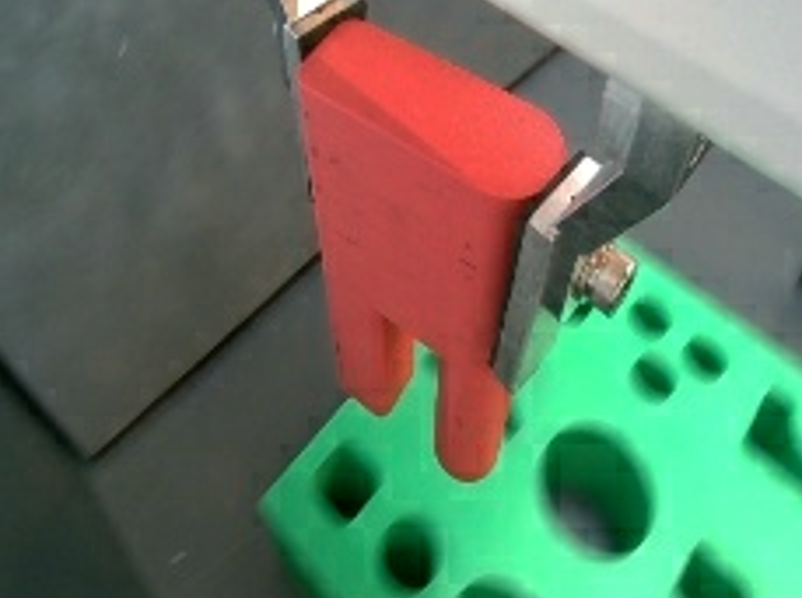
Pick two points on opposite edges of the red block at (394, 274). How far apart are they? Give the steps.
True size ≈ 9.8 cm
Edges: (355, 396), (462, 70)
Size in pixels = sqrt((462 - 355)^2 + (396 - 70)^2) = 343 px
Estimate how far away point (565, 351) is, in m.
0.287
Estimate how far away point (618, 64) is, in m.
0.069
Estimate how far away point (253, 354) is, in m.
0.352
